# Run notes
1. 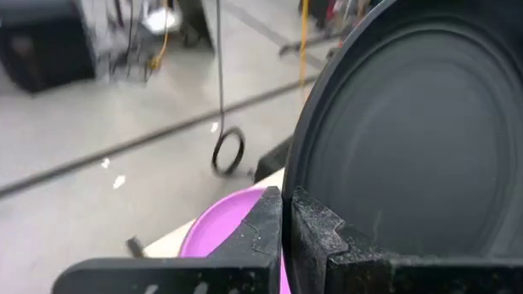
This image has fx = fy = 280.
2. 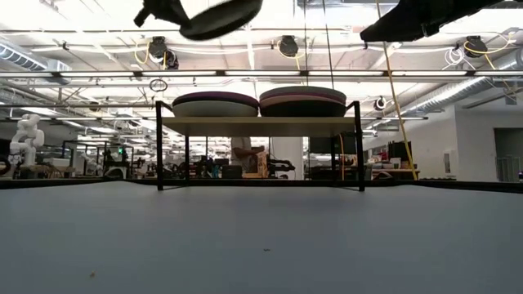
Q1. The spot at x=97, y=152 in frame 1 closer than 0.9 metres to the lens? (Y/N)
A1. N

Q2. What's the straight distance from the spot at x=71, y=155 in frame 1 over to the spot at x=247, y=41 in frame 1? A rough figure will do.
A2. 2.0 metres

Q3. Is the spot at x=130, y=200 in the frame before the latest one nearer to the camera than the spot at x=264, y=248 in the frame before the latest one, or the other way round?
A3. the spot at x=264, y=248 in the frame before the latest one

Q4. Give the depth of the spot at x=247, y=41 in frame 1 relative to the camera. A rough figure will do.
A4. 3.0 metres

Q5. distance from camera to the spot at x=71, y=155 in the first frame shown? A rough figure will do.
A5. 1.6 metres

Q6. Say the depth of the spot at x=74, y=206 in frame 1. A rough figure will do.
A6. 1.3 metres

